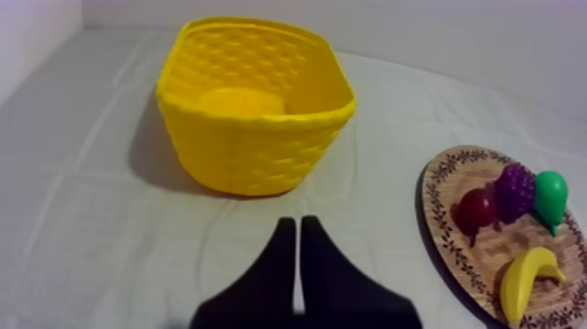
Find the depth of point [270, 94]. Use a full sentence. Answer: Point [270, 94] appears at a camera distance of 49.5 centimetres.
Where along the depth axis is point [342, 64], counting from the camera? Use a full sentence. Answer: Measured from the camera, point [342, 64] is 64.3 centimetres away.
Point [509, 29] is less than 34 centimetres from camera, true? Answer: No
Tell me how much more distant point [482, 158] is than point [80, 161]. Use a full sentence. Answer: The camera's distance to point [482, 158] is greater than its distance to point [80, 161] by 13.1 centimetres.
